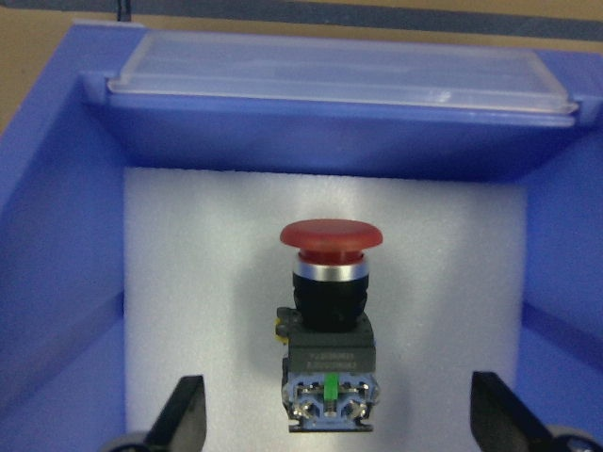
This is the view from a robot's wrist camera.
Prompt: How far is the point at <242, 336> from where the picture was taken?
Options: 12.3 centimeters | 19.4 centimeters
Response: 19.4 centimeters

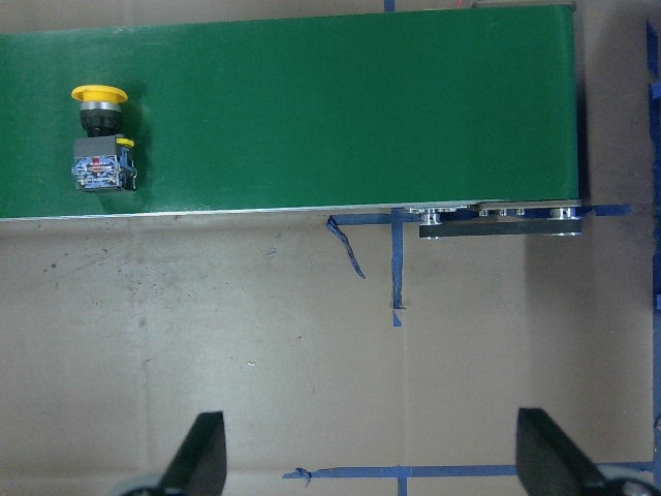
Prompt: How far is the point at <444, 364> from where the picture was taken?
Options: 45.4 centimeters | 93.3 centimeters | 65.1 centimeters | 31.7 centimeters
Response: 45.4 centimeters

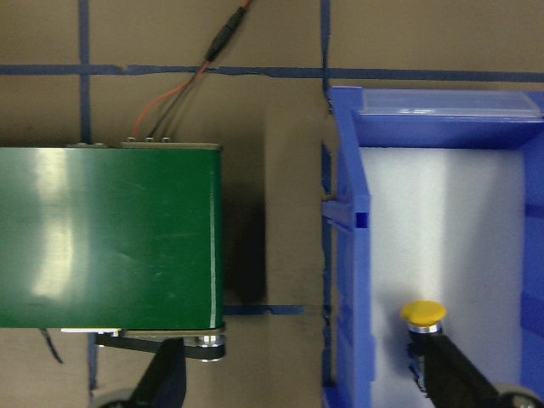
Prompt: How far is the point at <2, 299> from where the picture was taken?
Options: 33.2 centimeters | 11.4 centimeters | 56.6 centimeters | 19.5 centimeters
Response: 33.2 centimeters

